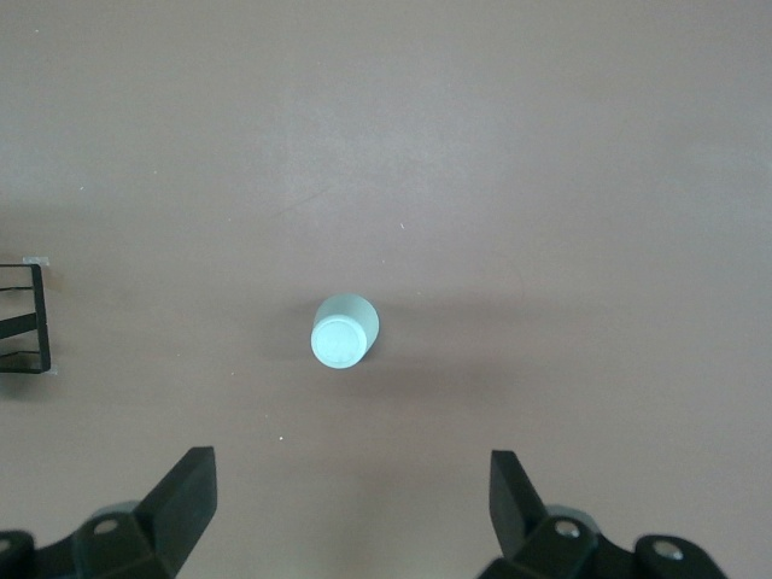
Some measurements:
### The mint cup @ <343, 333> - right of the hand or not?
No.

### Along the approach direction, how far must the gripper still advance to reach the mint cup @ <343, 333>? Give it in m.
The forward distance from the fingertips along the tool axis to the mint cup @ <343, 333> is 0.306 meters.

